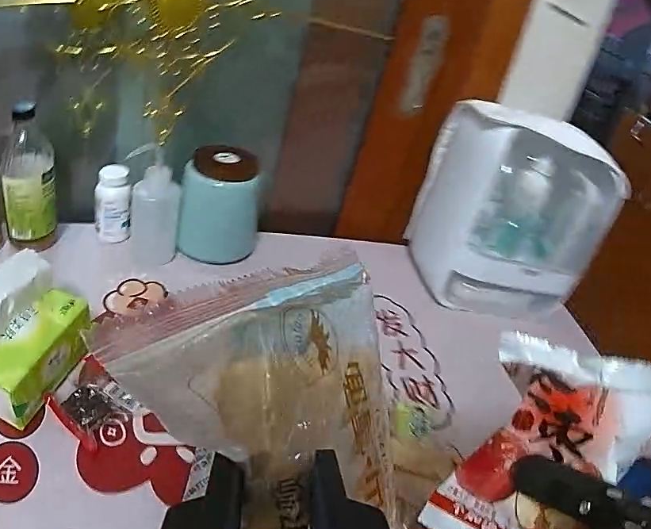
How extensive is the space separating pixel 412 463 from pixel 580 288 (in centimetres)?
215.5

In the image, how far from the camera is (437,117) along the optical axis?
2.358 ft

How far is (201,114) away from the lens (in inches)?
25.83

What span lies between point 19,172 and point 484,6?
2.184 feet

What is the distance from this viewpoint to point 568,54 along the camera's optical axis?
0.683m

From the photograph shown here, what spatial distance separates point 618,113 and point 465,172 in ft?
6.717

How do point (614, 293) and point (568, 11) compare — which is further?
point (614, 293)

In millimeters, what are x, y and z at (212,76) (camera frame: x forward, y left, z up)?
(625, 146, 263)

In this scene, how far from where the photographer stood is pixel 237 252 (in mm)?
653

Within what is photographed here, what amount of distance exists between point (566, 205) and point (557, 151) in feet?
0.271

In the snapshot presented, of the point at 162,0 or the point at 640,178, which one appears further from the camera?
the point at 640,178

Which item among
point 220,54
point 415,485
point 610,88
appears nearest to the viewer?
point 415,485

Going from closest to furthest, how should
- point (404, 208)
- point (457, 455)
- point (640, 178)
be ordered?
point (457, 455)
point (404, 208)
point (640, 178)

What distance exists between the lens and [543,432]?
7.84 inches

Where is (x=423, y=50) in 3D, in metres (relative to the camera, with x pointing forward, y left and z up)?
(0.657, -0.147, 0.315)

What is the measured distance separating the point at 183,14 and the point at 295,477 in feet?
1.994

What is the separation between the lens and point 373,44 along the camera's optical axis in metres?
0.654

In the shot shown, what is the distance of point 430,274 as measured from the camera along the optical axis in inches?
27.95

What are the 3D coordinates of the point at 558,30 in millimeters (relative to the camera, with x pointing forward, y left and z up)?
(653, -377, 384)

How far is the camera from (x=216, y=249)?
2.088 ft

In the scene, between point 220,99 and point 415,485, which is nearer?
point 415,485

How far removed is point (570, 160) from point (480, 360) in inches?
12.43

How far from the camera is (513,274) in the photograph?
0.669 meters
